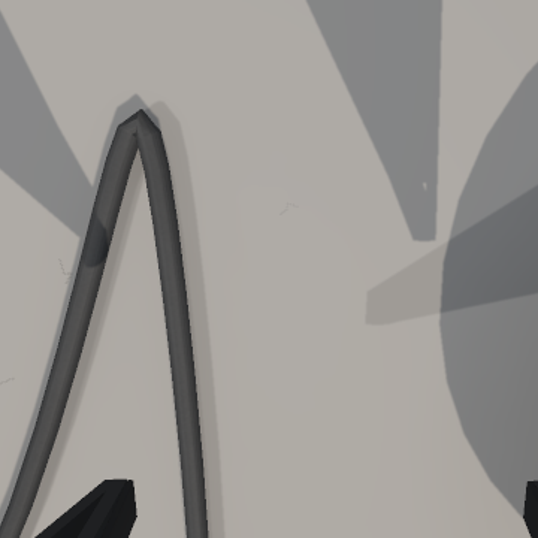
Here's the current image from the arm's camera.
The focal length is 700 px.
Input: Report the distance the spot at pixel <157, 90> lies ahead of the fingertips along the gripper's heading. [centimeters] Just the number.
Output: 5.0
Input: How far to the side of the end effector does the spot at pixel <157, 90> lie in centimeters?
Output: 3.6 left
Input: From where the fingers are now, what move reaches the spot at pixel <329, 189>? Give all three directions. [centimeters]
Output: 0.0 left, then 4.4 up, then 5.0 forward
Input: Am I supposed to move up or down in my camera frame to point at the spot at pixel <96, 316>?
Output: up
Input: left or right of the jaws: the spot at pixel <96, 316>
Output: left
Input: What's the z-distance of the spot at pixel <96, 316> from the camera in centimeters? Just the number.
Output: 16.1
